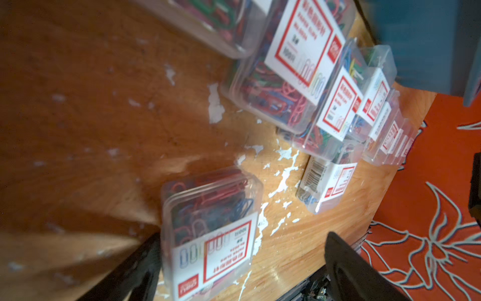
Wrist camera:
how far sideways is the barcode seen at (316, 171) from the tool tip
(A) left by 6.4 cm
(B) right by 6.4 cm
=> (B)
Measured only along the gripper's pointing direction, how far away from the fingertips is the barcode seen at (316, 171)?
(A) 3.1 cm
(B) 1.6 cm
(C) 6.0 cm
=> (C)
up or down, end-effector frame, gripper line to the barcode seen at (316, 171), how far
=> up by 0.2 cm
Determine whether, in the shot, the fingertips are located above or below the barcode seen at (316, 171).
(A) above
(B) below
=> (B)
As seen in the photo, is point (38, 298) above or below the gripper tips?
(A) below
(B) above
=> (A)
